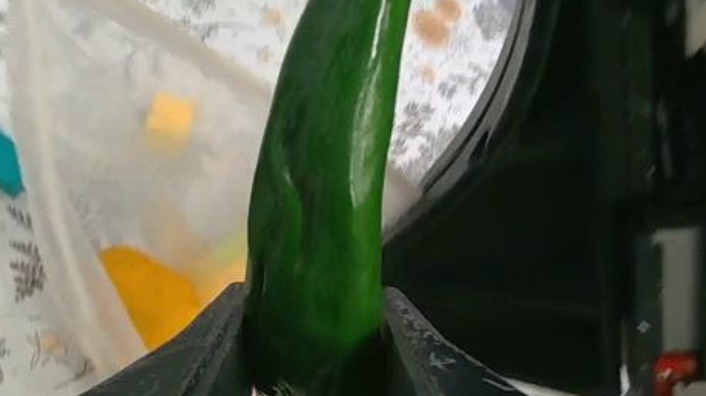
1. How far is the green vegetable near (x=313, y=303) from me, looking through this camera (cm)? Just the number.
11.4
